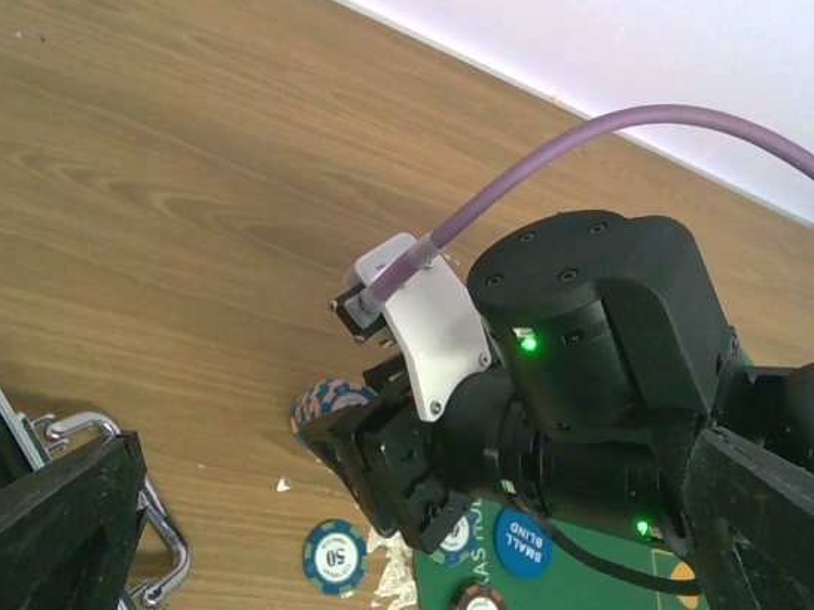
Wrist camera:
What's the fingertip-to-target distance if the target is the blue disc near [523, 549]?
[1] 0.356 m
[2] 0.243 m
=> 1
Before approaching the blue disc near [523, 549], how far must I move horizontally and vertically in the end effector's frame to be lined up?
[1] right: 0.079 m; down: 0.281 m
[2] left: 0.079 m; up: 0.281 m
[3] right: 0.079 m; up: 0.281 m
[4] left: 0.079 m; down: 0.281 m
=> 1
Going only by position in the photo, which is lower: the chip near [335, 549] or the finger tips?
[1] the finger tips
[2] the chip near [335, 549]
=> 2
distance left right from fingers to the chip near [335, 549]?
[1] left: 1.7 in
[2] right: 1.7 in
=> 1
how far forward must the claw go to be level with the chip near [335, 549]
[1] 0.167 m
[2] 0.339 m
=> 1
